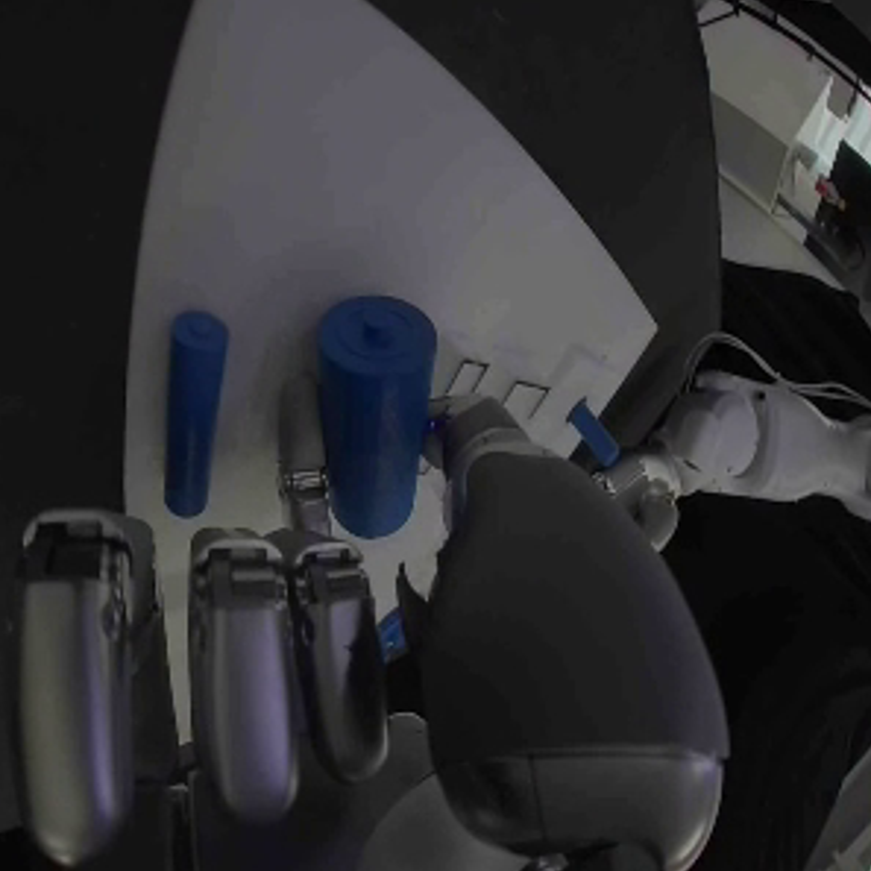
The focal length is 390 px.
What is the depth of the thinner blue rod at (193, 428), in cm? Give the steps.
Physical span: about 4.9 cm
Opposite edges: (189, 517), (199, 312)
Apparent span = sqrt((199 - 189)^2 + (517 - 312)^2) = 205 px
Depth = focal length * physical span / apparent span = 390 * 4.9 / 205 = 9.3 cm
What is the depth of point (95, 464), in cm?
10.0
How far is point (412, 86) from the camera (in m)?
0.084
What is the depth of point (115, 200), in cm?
6.6
